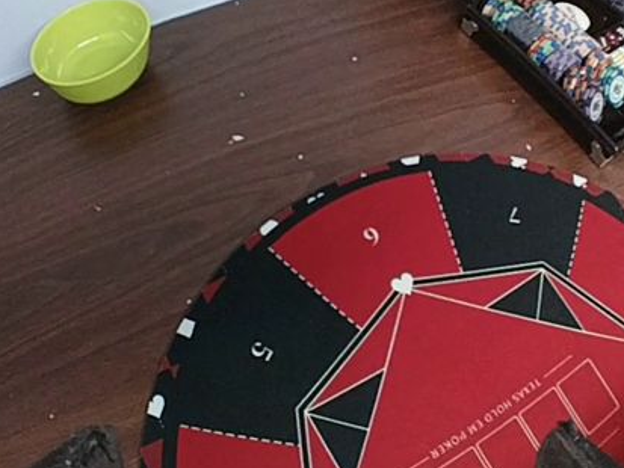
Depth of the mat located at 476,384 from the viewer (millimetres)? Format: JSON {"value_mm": 324}
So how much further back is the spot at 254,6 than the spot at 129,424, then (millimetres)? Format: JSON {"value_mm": 175}
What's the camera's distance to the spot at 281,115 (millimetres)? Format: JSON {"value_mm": 421}
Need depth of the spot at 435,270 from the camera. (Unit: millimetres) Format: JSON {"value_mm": 360}
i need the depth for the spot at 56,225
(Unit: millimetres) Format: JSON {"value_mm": 370}
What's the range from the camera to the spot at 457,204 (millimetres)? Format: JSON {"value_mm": 384}
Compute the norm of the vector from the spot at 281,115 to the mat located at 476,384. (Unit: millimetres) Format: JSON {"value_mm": 263}
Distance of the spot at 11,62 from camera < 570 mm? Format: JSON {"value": true}
